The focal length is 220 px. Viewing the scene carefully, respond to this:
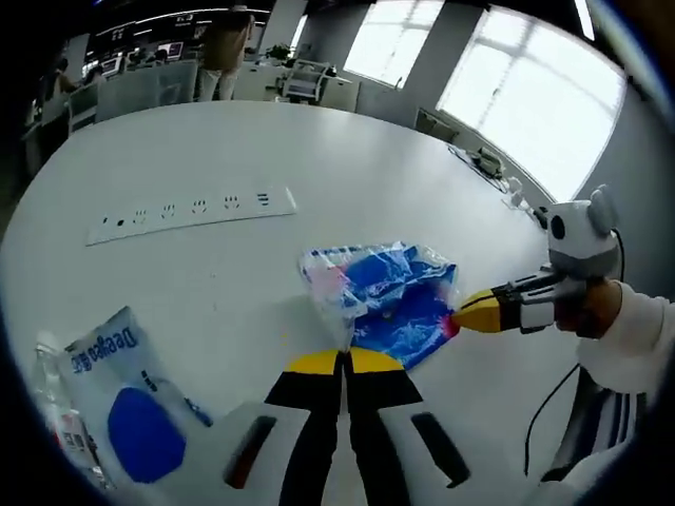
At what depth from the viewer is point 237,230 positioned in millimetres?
220

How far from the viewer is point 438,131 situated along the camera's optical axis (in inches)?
67.53

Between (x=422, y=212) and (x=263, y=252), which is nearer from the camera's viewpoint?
(x=263, y=252)

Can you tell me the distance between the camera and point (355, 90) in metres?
2.54

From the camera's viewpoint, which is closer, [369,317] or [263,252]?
[369,317]

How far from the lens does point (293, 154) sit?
0.37 m

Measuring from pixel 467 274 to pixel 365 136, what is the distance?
18.83 inches

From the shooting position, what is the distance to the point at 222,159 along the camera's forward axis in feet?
0.97

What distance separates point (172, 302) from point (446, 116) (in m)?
2.63

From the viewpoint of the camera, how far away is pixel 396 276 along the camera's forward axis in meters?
0.17

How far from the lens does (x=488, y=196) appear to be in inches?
26.47

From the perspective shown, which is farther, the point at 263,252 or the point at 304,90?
the point at 304,90

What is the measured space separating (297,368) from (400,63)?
341.2 centimetres

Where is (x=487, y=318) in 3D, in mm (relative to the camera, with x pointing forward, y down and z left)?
(151, 57, -119)

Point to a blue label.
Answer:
(121, 395)

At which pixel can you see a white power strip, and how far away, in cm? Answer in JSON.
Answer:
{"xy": [190, 209], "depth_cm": 21.3}

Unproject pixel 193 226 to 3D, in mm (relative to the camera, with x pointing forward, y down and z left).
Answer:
(201, -27, 164)

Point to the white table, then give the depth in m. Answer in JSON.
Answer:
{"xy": [211, 274], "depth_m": 0.176}

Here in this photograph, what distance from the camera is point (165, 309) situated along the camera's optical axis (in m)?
0.14

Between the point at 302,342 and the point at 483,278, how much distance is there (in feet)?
0.99
